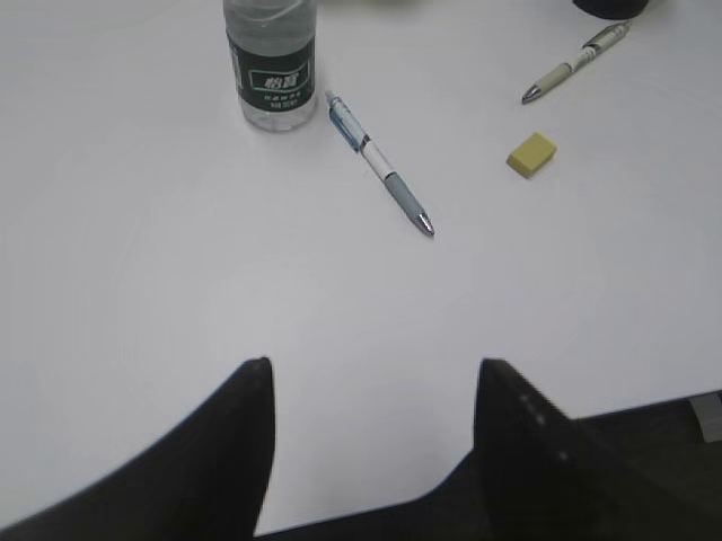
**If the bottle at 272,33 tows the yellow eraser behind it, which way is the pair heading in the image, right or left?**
left

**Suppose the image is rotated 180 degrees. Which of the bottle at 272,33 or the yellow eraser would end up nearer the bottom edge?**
the bottle

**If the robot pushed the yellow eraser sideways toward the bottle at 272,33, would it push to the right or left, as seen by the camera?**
left

